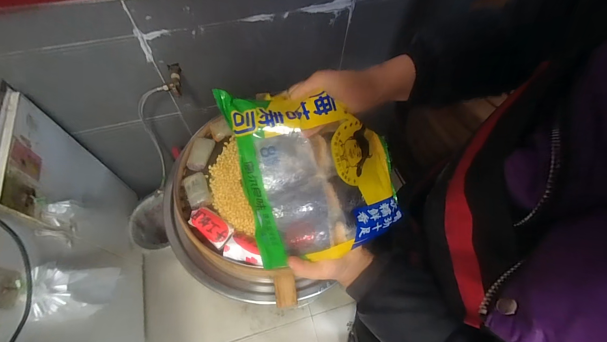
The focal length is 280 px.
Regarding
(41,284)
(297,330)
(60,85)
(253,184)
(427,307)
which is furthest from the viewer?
(297,330)

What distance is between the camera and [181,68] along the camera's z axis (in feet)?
2.821

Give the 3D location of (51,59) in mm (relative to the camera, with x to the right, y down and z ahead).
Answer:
(-678, -298, 740)

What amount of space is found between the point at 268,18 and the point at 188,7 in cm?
22.3

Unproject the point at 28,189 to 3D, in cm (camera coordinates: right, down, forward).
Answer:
(-67.0, 4.4, 67.0)

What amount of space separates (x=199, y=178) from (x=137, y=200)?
2.288 feet

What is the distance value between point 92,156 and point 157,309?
0.673 meters

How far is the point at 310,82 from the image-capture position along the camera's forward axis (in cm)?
32.9

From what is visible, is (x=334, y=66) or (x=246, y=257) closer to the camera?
(x=246, y=257)

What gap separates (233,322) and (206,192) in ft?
2.699

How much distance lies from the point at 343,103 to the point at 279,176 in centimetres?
10.8

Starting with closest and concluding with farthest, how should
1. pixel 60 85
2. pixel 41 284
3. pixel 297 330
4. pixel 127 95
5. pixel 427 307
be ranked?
pixel 427 307 < pixel 41 284 < pixel 60 85 < pixel 127 95 < pixel 297 330

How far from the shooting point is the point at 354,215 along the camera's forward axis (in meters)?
0.332

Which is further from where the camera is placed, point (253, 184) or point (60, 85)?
point (60, 85)

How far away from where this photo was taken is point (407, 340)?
33.0 cm

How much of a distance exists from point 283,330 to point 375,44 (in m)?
1.220

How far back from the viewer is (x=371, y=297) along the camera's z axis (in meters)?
0.353

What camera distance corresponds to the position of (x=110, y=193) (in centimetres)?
110.7

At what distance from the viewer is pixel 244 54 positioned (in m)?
0.884

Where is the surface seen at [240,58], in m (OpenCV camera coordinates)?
(-0.206, -0.365, 0.892)

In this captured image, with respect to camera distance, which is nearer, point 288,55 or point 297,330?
point 288,55

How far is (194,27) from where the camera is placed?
2.510 feet

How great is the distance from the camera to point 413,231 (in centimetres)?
49.7
